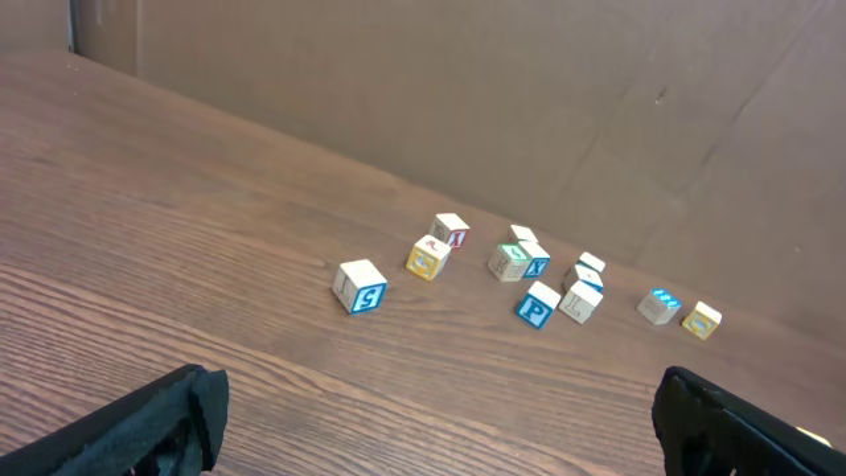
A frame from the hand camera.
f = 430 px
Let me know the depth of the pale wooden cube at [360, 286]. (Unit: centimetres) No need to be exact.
34 cm
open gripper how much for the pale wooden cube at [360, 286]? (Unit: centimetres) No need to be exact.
4 cm
